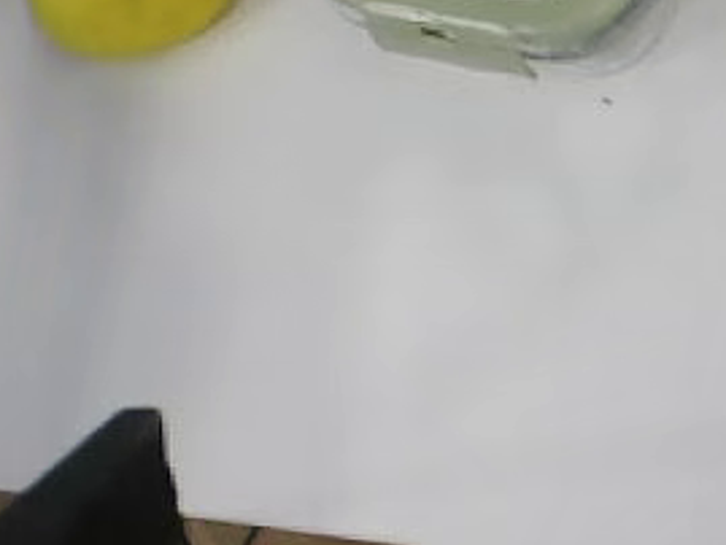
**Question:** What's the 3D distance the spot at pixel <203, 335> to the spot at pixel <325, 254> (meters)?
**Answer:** 0.045 metres

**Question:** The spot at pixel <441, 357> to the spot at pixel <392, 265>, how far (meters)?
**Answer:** 0.032 metres

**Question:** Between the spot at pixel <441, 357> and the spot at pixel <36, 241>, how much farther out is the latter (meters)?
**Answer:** 0.069 metres

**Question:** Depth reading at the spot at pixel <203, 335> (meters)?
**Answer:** 0.409 metres

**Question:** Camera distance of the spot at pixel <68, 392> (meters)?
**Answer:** 0.424 metres

